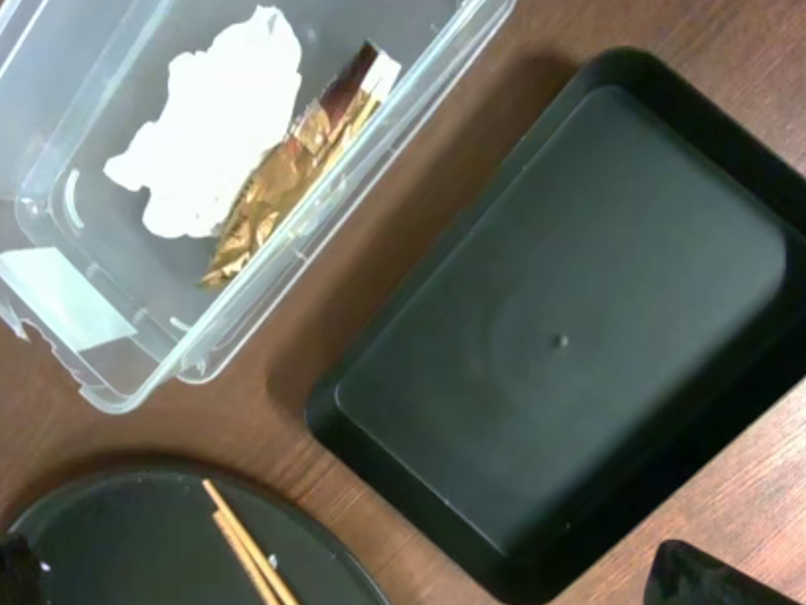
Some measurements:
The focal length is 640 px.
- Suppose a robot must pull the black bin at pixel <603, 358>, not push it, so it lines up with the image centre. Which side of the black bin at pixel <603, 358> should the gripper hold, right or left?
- Left.
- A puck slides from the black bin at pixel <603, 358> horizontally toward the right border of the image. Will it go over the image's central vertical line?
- No.
